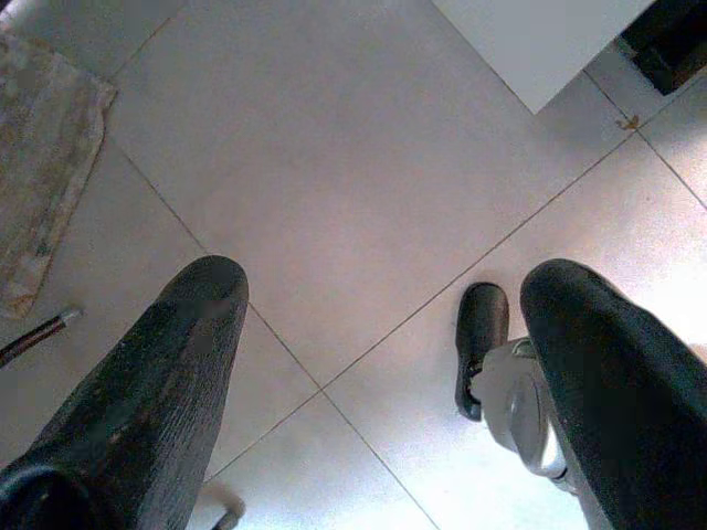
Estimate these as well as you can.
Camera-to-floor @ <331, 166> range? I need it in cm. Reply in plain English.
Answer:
Its depth is about 62.7 cm.
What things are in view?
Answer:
Gripper fingers, tiled floor, worn mat or cloth, white-and-black object, white surface corner
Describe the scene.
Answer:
The camera looks down at a pale tiled floor, with two dark gripper fingers reaching in from the bottom corners. A worn-looking mat or cloth lies at the left edge, and a white object with a black part stands beside the right finger. The corner of a flat white surface shows at the top right.
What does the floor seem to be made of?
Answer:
It seems to be made of large ceramic or stone tiles.
